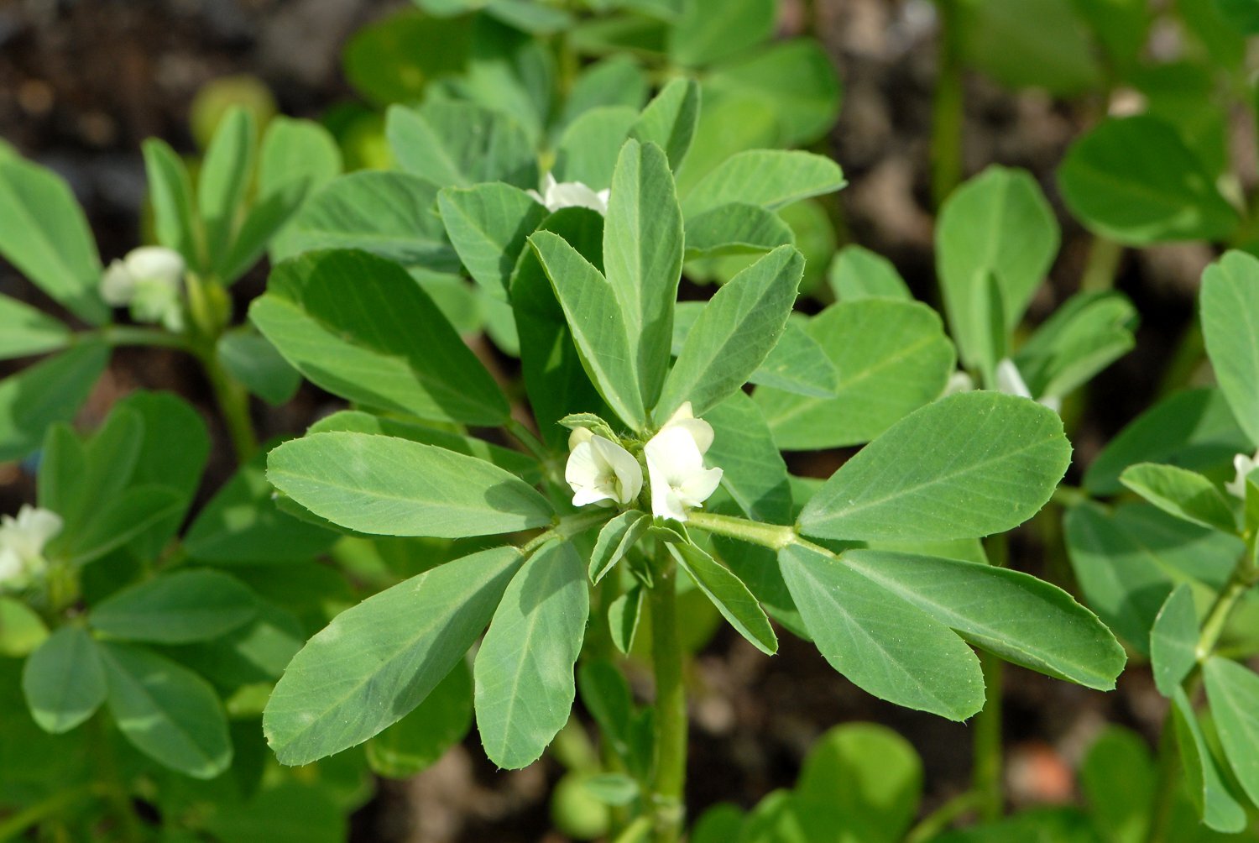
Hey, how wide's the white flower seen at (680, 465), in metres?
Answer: 0.007 meters
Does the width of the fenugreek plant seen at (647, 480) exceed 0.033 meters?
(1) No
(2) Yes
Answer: 2
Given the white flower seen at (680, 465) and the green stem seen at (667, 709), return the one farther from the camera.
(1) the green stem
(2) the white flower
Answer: 1
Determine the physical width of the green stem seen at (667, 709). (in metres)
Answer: 0.003 meters
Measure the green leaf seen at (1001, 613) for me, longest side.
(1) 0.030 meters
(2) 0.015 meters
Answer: 1
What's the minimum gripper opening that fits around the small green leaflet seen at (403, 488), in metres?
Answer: 0.009 meters
